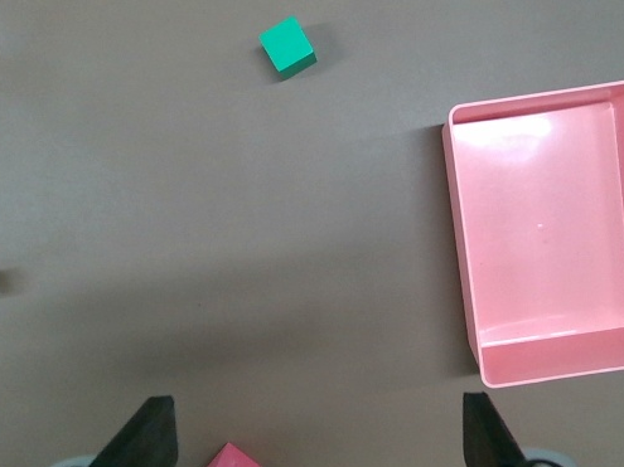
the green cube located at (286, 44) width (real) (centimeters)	4.8
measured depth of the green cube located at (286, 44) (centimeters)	56.8
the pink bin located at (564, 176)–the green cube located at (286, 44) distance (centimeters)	38.4
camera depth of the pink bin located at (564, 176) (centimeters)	62.6
